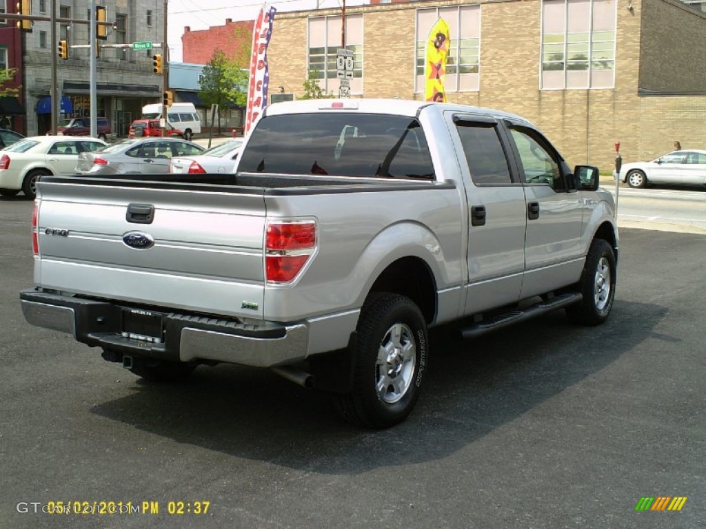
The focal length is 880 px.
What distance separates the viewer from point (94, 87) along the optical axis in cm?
3566

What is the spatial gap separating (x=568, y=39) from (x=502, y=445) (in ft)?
132

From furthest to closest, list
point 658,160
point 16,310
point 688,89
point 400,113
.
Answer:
point 688,89 → point 658,160 → point 16,310 → point 400,113

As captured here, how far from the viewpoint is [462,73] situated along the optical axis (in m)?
45.4

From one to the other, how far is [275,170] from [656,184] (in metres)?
28.3

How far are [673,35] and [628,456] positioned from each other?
4412 centimetres

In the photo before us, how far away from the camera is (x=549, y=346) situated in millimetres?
7551

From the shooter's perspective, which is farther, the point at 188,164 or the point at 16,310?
the point at 188,164

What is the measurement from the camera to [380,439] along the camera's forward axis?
16.9 feet

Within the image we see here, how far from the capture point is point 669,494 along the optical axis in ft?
14.5

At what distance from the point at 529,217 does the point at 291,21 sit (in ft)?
152

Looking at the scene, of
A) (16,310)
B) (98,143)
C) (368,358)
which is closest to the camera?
(368,358)

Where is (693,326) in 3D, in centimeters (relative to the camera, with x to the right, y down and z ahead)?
(326, 59, 845)

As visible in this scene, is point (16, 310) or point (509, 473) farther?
point (16, 310)

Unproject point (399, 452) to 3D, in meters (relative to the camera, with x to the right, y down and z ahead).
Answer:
(0.26, 1.06, 4.93)

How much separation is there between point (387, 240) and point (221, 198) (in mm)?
1095

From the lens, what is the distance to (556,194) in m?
7.35

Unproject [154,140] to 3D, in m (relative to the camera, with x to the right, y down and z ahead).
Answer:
(-4.94, -3.08, 21.94)

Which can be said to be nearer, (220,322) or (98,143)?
(220,322)

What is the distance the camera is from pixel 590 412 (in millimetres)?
5699

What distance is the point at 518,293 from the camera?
22.4 feet

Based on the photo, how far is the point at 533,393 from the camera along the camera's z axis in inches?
241

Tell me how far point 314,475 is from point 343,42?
4121 cm
